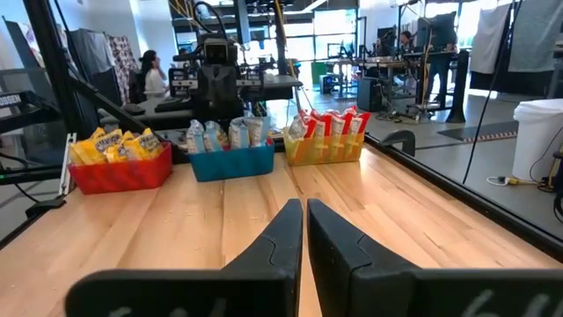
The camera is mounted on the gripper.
Input: What depth does the camera see the point at (419, 114) at? Roughly is fine. Say it as you would aloud.
Output: Four hundred thirty-two centimetres
Input: nearer the camera? the point at (379, 90) or the red tray at (123, 173)
Output: The red tray at (123, 173)
Input: Looking at this photo, what's the depth of the point at (329, 116)? Roughly is fine. Say it as you would aloud.
Output: Sixty-four centimetres
Input: depth from camera for the yellow tray at (325, 151)
Roughly is fine. Say it as you would aloud.
Output: Sixty-five centimetres
Input: Which one's further back, the point at (143, 238) or the point at (427, 136)?
Output: The point at (427, 136)
Input: Depth estimate for the point at (499, 151), please. Roughly is fine. Say it as you would aloud.
Output: Two hundred eighty-nine centimetres
Input: Next, the distance between the red tray at (123, 173) and the yellow tray at (325, 151). Roughly is fine. Say it as you would aloud.
Output: Forty-three centimetres
Input: camera to the point at (480, 14) distance pls
Roughly is fine. Say it as you would aloud.
Output: Four hundred five centimetres
